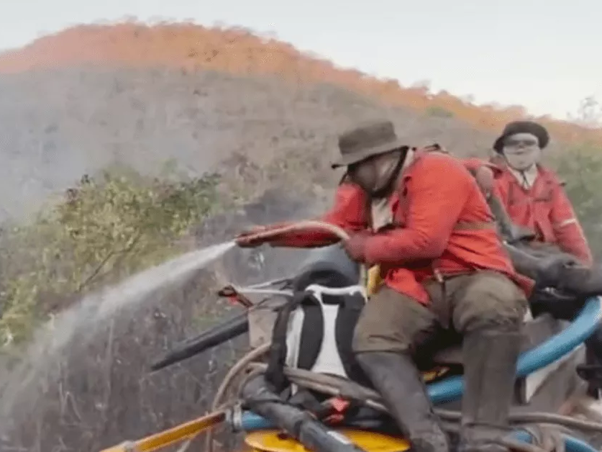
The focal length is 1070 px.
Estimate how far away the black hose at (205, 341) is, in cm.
256.4
